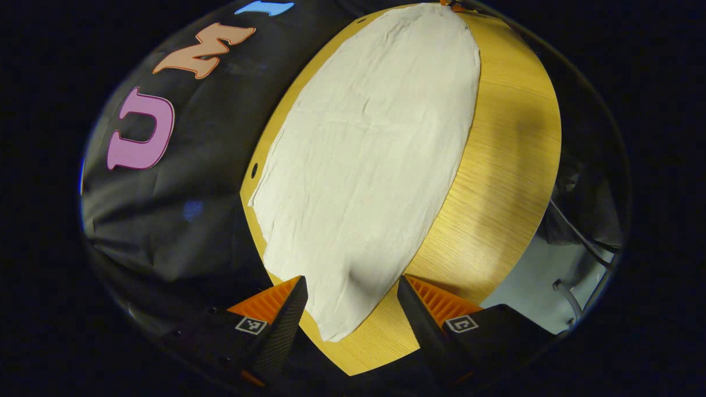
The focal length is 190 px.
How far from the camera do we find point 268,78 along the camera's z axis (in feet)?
1.572

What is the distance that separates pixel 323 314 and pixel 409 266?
0.442ft

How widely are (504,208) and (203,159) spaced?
0.726m

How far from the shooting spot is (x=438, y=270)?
0.117m

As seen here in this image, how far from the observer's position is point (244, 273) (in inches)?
25.01

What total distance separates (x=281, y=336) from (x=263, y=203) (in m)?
0.357

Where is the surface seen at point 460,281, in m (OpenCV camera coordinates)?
(0.077, 0.067, 0.103)

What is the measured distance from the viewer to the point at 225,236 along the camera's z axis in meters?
0.572

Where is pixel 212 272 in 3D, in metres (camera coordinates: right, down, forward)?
(-0.568, 0.333, 0.528)

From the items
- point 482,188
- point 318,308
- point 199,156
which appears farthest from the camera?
point 199,156

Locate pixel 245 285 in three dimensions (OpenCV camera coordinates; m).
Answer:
(-0.480, 0.434, 0.636)

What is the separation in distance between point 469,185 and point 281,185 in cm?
30.2

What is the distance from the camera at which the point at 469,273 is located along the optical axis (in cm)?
10.1

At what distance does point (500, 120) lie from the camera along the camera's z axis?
100 millimetres

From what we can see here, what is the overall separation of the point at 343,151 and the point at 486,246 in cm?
18.7

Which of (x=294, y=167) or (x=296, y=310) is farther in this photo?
(x=294, y=167)

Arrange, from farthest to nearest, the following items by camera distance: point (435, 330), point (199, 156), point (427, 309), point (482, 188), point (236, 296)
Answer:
point (236, 296) → point (199, 156) → point (482, 188) → point (427, 309) → point (435, 330)

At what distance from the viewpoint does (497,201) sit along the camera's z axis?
3.89 inches

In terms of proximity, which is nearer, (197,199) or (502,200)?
(502,200)

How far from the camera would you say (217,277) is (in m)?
0.542

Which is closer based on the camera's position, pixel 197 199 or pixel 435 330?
pixel 435 330

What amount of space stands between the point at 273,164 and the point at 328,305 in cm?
34.1

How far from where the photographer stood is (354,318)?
15.3 cm
